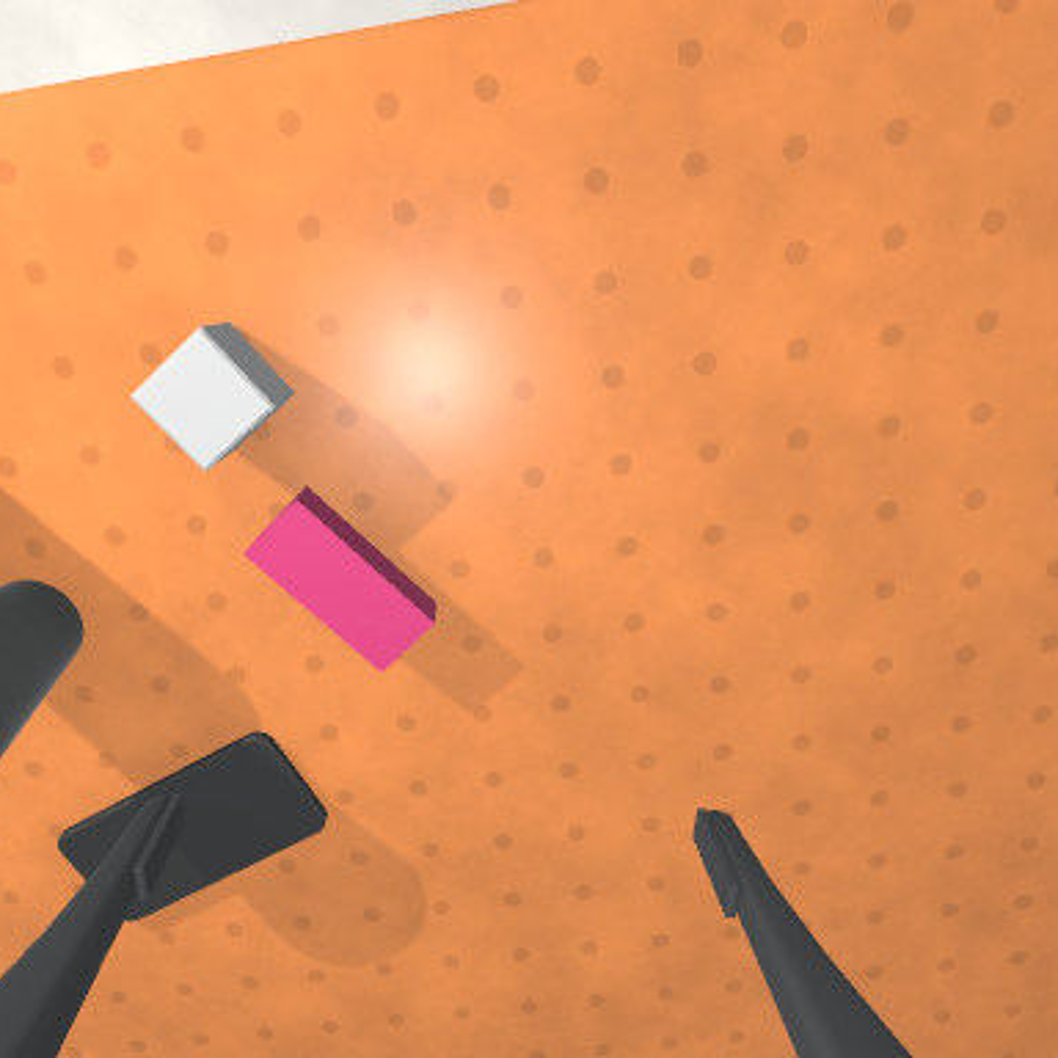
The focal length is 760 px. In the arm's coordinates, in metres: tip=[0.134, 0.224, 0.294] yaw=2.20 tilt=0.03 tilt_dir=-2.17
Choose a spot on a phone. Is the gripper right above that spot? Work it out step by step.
Phone: at (224, 819)
Where the gripper would land: (455, 452)
Gap right in the image ≈ -0.122 m
Gap up in the image ≈ -0.212 m
Image right, in the arm's axes = (cos(yaw), sin(yaw)) = (cos(2.20), sin(2.20)) = (-0.589, 0.808)
Image up, in the arm's axes = (-sin(yaw), cos(yaw)) = (-0.808, -0.589)
Move = gap right × image right + gap up × image up = -0.122 × (-0.589, 0.808) + (-0.212) × (-0.808, -0.589) = (0.243, 0.026) m
Target = tip + move = (0.134, 0.224) + (0.243, 0.026) = (0.377, 0.250) m
Length of the move = √(0.243² + 0.026²) = 0.244 m
Lined up (within 0.02 m)? 0.244 ≥ 0.02, so no
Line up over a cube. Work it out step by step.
Cube: at (213, 392)
Where the gripper would land: (455, 452)
Gap right in the image ≈ -0.101 m
Gap up in the image ≈ 0.031 m
Image right, in the arm's axes = (cos(yaw), sin(yaw)) = (cos(2.20), sin(2.20)) = (-0.589, 0.808)
Image up, in the arm's axes = (-sin(yaw), cos(yaw)) = (-0.808, -0.589)
Move = gap right × image right + gap up × image up = -0.101 × (-0.589, 0.808) + 0.031 × (-0.808, -0.589) = (0.034, -0.100) m
Target = tip + move = (0.134, 0.224) + (0.034, -0.100) = (0.168, 0.124) m
Length of the move = √(0.034² + (-0.100)²) = 0.106 m
Lined up before the move (within 0.02 m)? 0.106 ≥ 0.02, so no
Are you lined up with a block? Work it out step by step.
Block: at (343, 579)
Where the gripper would land: (455, 452)
Gap right in the image ≈ -0.051 m
Gap up in the image ≈ -0.058 m
Image right, in the arm's axes = (cos(yaw), sin(yaw)) = (cos(2.20), sin(2.20)) = (-0.589, 0.808)
Image up, in the arm's axes = (-sin(yaw), cos(yaw)) = (-0.808, -0.589)
Move = gap right × image right + gap up × image up = -0.051 × (-0.589, 0.808) + (-0.058) × (-0.808, -0.589) = (0.077, -0.007) m
Target = tip + move = (0.134, 0.224) + (0.077, -0.007) = (0.211, 0.217) m
Length of the move = √(0.077² + (-0.007)²) = 0.077 m
Lined up (within 0.02 m)? 0.077 ≥ 0.02, so no
